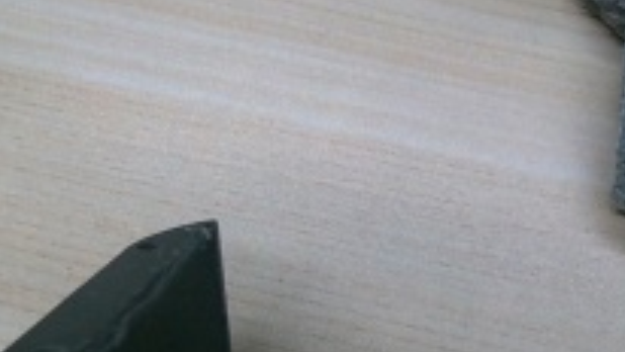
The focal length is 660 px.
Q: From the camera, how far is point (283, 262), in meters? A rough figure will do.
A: 0.11
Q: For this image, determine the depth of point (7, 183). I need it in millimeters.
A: 128
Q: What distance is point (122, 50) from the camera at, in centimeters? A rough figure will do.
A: 14
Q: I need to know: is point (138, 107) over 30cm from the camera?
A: No.
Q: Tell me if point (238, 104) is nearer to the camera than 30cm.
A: Yes.
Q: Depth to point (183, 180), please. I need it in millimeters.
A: 123
